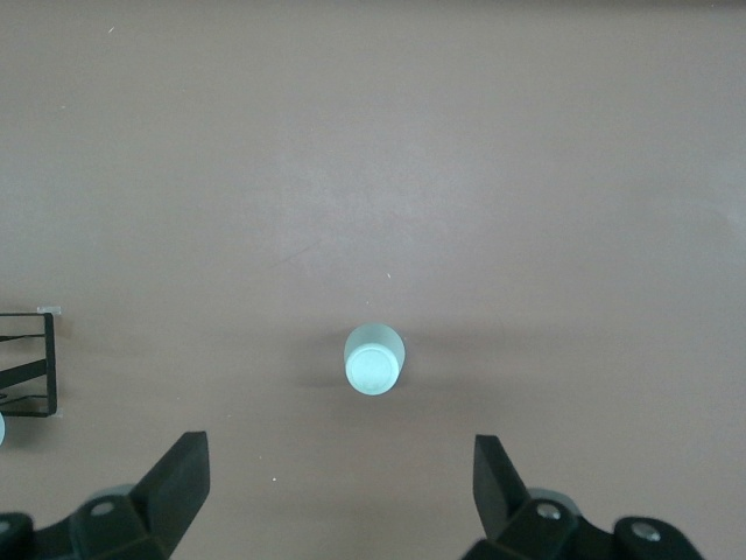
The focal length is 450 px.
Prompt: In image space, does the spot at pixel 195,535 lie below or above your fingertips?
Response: Below.

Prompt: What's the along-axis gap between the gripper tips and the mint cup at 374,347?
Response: 30.6 centimetres.

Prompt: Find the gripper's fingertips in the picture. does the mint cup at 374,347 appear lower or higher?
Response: Higher.

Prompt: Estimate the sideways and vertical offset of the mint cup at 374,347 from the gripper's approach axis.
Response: Right: 1.2 centimetres, down: 4.4 centimetres.

